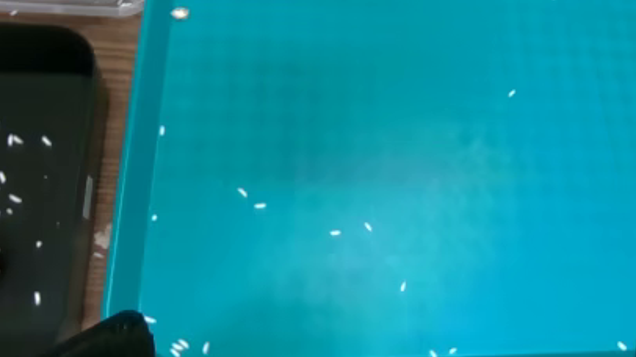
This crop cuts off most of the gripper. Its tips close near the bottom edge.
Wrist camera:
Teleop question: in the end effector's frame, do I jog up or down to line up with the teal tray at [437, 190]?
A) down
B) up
A) down

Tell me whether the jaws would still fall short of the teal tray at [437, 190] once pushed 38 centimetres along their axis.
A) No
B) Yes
A) No

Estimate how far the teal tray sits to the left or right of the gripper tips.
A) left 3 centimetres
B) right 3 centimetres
B) right 3 centimetres

